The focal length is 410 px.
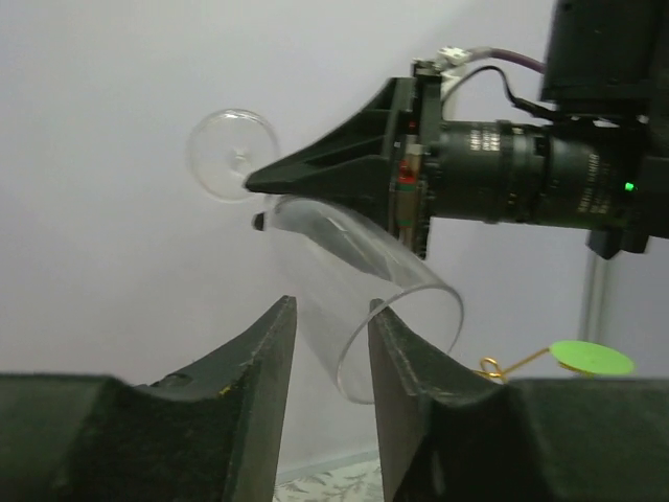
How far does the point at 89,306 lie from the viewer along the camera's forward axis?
0.521 m

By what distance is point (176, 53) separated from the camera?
49.2cm

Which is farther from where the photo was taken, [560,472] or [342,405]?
[342,405]

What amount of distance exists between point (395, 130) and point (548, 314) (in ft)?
2.232

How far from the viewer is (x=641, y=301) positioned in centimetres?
69.8

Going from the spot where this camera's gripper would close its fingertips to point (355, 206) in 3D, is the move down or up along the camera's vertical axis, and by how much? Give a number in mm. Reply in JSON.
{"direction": "up", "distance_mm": 45}

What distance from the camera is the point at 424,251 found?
0.770 ft

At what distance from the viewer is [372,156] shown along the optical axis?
7.81 inches

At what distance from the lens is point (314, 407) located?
0.656 metres

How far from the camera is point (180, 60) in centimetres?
49.5

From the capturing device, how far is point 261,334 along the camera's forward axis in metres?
0.105

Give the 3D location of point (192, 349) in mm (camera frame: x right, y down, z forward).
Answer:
(-205, 132, 575)

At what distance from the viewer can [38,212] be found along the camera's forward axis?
48.1cm

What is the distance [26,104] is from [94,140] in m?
0.075

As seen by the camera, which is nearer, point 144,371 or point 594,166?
point 594,166

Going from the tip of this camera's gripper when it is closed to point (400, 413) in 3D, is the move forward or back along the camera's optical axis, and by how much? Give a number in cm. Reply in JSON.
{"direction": "back", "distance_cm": 6.9}

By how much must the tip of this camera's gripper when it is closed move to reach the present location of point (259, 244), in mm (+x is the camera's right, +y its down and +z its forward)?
(-104, -36, 420)

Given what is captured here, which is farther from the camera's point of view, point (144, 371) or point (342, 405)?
point (342, 405)

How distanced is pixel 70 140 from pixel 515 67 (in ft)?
2.088

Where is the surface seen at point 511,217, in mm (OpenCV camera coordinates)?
(97, -22, 225)

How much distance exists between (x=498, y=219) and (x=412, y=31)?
0.456m

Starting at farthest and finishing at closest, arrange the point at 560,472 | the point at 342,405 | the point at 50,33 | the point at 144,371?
the point at 342,405 > the point at 144,371 > the point at 50,33 > the point at 560,472

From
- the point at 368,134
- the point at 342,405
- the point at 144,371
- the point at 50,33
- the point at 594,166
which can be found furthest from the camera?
the point at 342,405

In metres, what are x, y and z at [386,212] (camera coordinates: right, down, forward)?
(0.025, -0.023, 0.210)

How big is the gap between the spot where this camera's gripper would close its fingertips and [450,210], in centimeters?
11.3

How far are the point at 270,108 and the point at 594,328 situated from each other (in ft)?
2.349

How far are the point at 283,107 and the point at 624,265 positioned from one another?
0.648m
